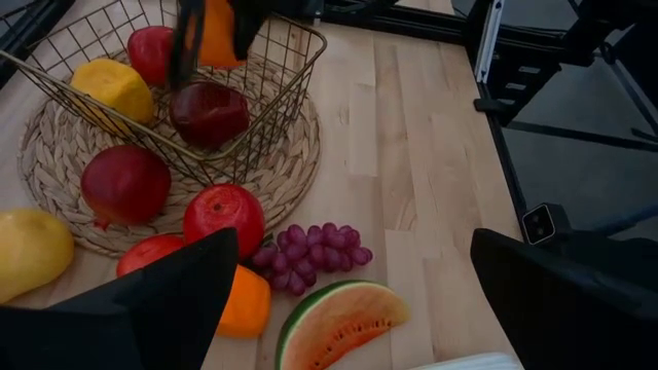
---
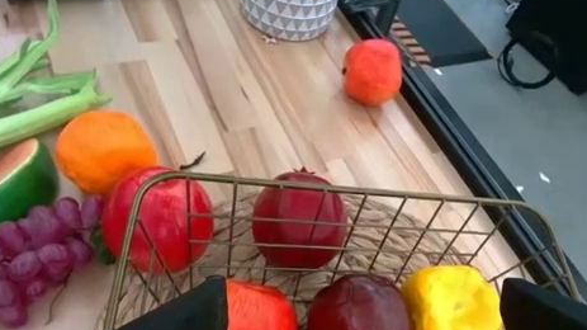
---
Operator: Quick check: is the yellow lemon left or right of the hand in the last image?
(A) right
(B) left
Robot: A
